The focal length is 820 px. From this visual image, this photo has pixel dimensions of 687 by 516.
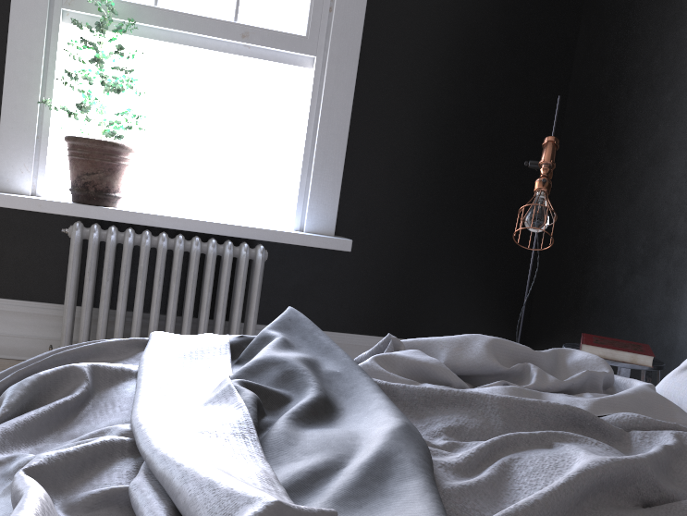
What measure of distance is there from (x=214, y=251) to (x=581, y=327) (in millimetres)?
2103

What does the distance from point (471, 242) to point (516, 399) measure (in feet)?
11.0

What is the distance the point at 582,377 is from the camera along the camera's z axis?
2.16 m

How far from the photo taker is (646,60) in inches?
172

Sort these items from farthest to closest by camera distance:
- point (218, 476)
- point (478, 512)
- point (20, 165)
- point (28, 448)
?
1. point (20, 165)
2. point (28, 448)
3. point (478, 512)
4. point (218, 476)

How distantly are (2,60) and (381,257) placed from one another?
2357mm

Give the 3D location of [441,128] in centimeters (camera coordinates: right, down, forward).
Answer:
(60, -79, 501)

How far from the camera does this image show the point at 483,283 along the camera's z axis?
5172mm

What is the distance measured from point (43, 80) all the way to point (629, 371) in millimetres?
3272

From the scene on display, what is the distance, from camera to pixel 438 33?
495 cm

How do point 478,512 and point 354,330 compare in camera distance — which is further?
point 354,330

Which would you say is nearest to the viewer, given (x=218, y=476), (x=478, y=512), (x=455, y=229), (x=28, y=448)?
(x=218, y=476)

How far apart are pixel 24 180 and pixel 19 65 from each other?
591 mm

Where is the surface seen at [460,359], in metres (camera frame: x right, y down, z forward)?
(0.32, 0.27, 2.20)

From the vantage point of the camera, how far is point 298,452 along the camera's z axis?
4.45ft

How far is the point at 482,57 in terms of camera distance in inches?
198

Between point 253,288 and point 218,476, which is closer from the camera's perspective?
point 218,476

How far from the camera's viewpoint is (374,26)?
486 cm

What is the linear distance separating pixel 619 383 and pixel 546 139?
1781mm

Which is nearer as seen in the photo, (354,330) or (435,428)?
(435,428)

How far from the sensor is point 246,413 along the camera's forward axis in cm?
144

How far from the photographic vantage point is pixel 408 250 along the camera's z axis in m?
5.04

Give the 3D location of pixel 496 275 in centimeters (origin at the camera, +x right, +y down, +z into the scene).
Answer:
(97, 11, 519)
